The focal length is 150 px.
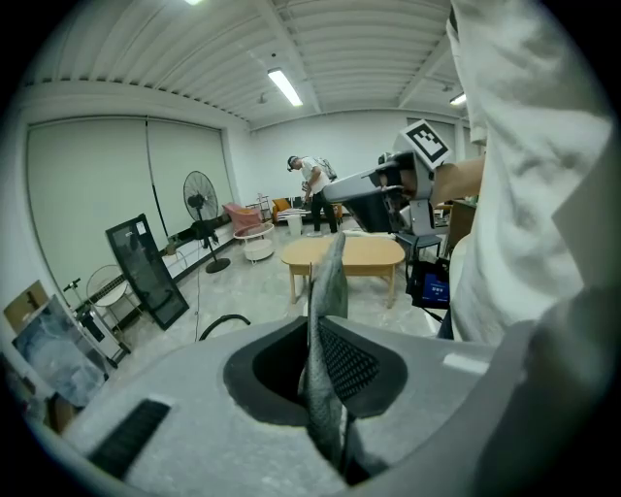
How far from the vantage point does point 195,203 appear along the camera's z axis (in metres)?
1.690

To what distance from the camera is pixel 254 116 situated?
9.653 feet

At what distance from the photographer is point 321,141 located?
320.6 cm

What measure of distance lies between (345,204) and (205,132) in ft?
12.614

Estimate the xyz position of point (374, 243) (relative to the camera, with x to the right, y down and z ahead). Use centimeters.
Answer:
(57.2, -1.3, 126.0)

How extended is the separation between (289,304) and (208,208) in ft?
6.036

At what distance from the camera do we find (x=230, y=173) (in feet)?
9.856

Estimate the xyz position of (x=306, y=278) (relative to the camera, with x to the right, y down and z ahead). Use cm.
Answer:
(-5.3, 38.7, 165.5)

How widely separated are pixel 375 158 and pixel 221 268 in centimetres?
400.2

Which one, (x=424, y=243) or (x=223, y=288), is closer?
(x=424, y=243)

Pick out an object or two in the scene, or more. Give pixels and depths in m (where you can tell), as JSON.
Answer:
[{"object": "black panel", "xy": [146, 271]}, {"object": "standing fan", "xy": [198, 194], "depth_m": 1.699}]

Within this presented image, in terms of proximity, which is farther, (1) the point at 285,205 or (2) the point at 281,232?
(1) the point at 285,205

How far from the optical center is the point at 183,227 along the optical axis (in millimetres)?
2094

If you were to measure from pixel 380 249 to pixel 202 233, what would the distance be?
2.724 metres

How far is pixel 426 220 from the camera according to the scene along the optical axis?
0.170 m

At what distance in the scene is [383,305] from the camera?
114.0 centimetres

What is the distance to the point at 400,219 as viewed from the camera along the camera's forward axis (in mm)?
200

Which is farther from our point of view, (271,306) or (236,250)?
(236,250)
